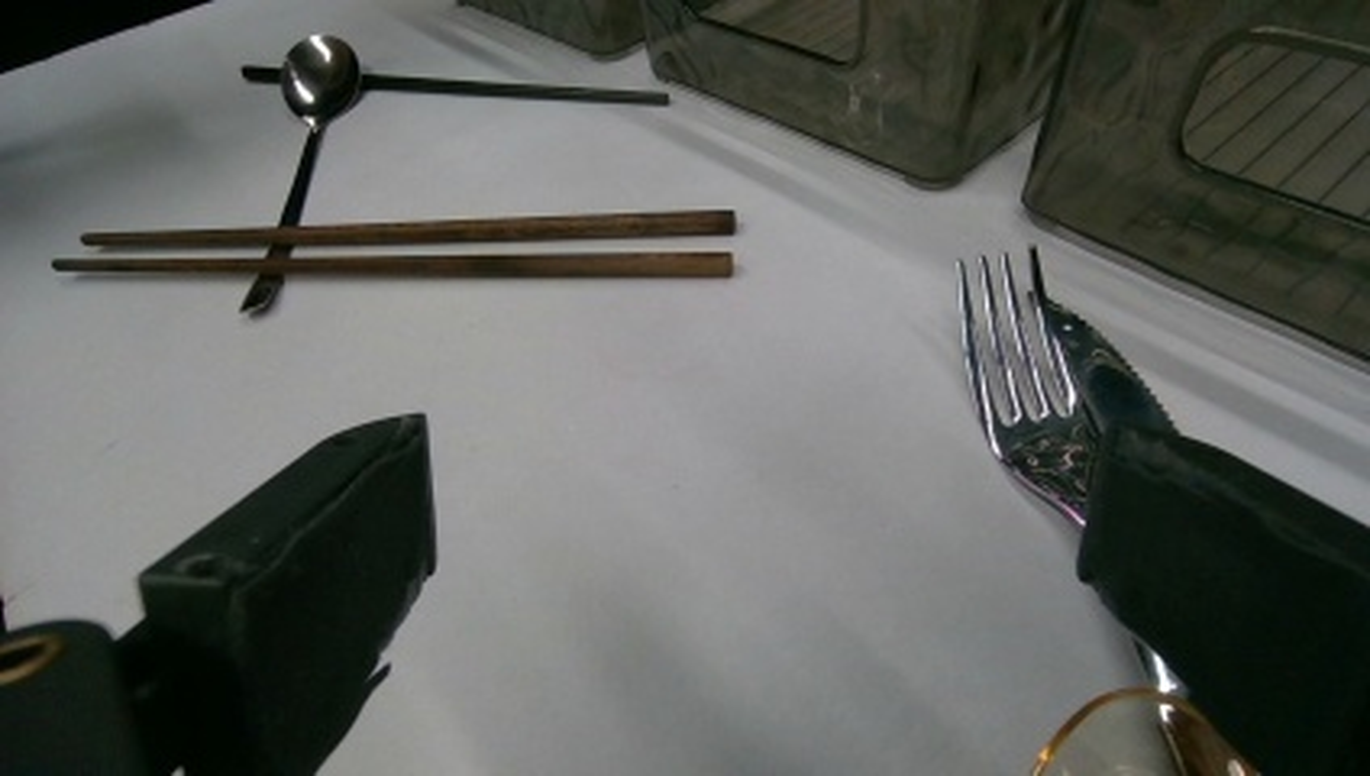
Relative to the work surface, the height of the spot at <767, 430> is 0.0 cm.
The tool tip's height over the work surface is 4.8 cm.
